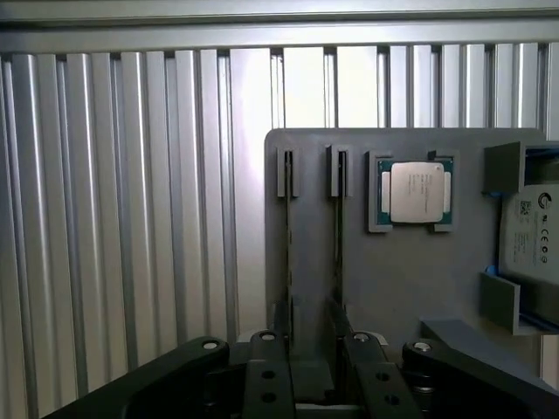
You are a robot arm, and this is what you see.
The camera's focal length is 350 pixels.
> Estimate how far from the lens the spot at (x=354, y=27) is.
0.255 metres.
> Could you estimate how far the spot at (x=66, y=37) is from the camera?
0.257 metres.
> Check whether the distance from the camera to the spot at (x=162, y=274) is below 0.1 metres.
No.
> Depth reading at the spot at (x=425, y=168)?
0.239 metres.
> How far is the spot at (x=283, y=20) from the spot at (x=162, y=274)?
0.215 metres.
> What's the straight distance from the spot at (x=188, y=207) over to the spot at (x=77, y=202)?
0.086 metres.
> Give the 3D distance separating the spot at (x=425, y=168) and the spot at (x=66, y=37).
0.283 metres.
